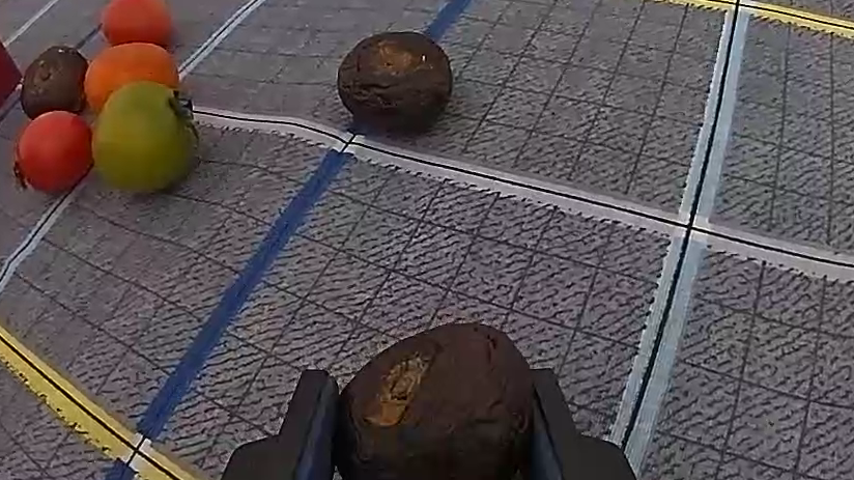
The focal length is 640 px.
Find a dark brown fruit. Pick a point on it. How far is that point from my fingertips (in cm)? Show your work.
Where the fingertips would meet: pixel (430, 401), depth ≈ 12.9 cm
Dark brown fruit: pixel (436, 424), depth ≈ 10.0 cm
Forward = object depth - fingertip depth = 10.0 - 12.9 = -2.9 cm
Right of the fingertips ≈ 0.1 cm
Down from the fingertips ≈ -0.4 cm
Straight-line distance = sqrt(forward^2 + right^2 + down^2) = sqrt((-2.9)^2 + 0.1^2 + (-0.4)^2) = 2.9 cm
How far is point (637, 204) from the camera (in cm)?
15.8
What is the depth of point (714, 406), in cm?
11.9
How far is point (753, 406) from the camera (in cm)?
11.6
